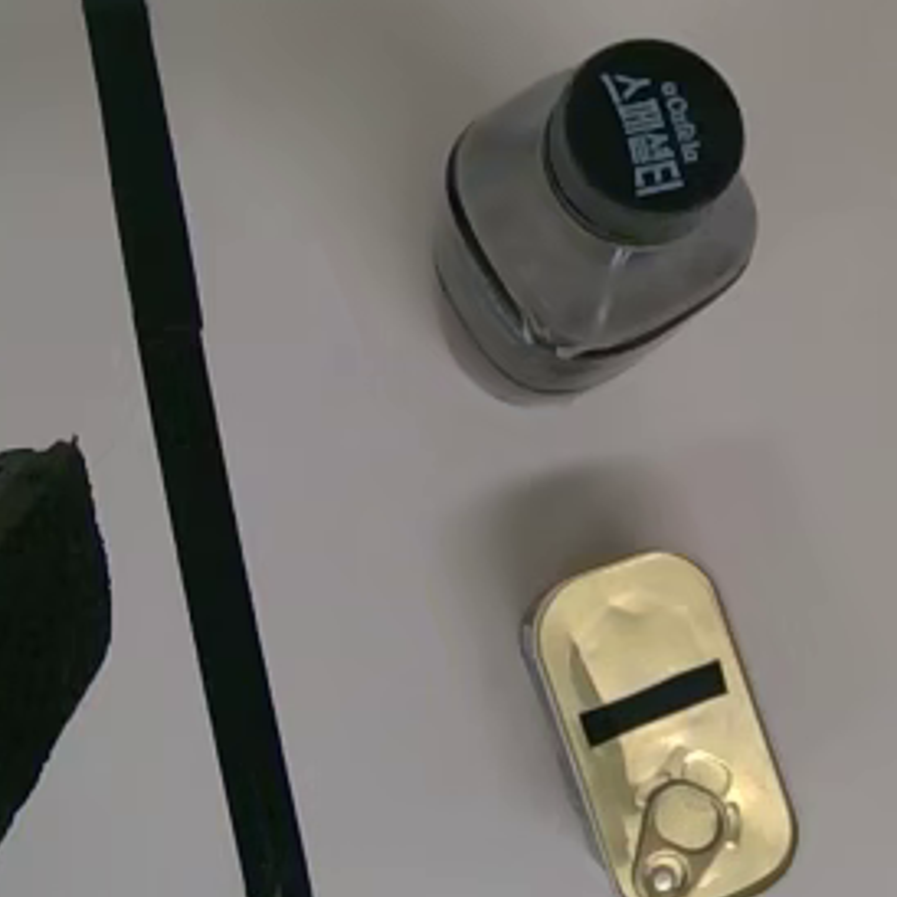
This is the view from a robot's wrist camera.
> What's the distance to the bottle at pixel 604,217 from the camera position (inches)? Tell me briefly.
Close to 10.4 inches.
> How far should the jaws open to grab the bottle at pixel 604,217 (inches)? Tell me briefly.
About 2.5 inches, judging by the image.
